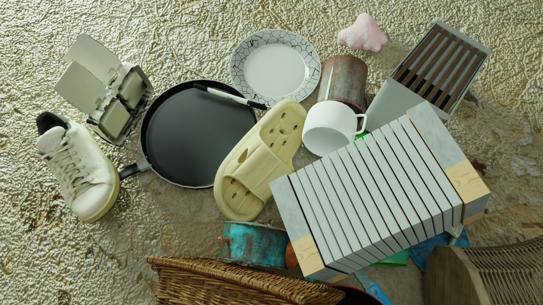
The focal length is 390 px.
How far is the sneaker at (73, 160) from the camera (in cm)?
66.0
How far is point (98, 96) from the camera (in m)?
0.669
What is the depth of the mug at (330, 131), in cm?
70.2
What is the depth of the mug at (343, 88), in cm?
76.0
